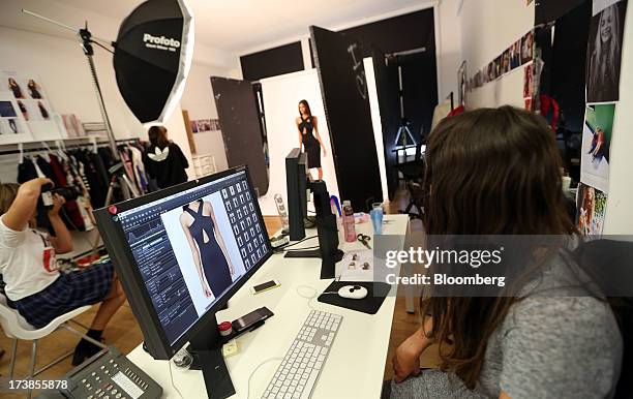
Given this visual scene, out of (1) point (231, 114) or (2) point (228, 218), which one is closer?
(2) point (228, 218)

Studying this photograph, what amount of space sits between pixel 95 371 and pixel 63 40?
421 cm

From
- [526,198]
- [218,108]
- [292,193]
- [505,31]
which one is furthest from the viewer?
[218,108]

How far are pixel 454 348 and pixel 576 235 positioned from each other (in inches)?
14.2

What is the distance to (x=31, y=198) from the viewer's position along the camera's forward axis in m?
1.58

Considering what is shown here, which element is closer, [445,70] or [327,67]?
[327,67]

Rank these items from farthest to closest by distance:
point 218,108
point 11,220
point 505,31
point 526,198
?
point 218,108
point 505,31
point 11,220
point 526,198

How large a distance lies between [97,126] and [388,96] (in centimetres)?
394

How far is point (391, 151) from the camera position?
462 cm

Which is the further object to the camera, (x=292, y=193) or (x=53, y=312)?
(x=53, y=312)

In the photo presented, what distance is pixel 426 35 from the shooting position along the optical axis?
5.01m

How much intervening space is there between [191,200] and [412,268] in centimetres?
79

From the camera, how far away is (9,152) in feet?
9.53

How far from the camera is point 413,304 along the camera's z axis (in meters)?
2.04

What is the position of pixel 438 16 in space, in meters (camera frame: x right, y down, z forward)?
(1.94, -2.93, 4.84)

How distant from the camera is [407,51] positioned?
511 centimetres

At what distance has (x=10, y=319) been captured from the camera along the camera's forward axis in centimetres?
149

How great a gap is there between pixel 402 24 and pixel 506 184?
546 cm

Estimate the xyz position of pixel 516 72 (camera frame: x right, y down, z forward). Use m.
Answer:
(1.25, -0.79, 1.89)

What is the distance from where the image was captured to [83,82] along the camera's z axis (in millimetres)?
3596

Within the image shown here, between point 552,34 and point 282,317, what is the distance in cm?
154

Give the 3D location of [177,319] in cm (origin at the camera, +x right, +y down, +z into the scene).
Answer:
(-32, 27, 69)

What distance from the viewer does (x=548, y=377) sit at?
1.58 feet
